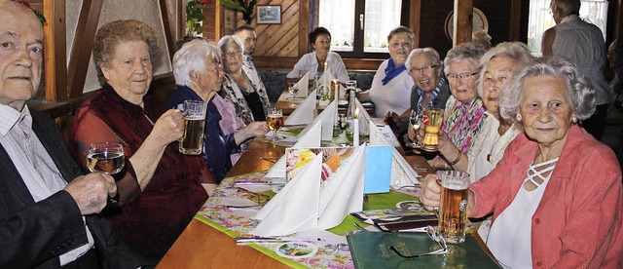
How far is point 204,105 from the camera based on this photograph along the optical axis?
2.33 meters

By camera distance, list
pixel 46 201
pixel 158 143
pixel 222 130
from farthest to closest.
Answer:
pixel 222 130 > pixel 158 143 > pixel 46 201

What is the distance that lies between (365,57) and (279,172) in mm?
8679

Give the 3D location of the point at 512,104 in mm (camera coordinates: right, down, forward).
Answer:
(675, -100, 2064)

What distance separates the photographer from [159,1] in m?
5.92

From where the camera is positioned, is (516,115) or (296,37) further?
(296,37)

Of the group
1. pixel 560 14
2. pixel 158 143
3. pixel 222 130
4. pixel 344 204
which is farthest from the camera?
pixel 560 14

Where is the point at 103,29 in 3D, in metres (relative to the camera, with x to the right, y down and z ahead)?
(-0.86, -0.43, 2.54)

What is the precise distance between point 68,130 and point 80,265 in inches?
75.4

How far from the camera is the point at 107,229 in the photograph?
2086mm

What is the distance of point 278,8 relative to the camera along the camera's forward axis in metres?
10.6

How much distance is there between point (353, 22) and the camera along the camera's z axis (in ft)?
35.3

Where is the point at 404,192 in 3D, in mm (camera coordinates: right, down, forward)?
(340, 212, 2246)

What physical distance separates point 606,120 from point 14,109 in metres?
6.22

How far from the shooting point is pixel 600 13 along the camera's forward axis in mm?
11281

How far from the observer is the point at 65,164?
2023 millimetres

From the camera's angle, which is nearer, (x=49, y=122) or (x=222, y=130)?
(x=49, y=122)

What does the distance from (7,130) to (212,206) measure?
0.66m

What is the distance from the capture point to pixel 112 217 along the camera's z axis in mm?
2354

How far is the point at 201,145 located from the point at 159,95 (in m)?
3.56

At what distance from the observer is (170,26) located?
6289 millimetres

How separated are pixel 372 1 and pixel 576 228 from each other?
30.8 feet

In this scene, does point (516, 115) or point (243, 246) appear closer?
point (243, 246)
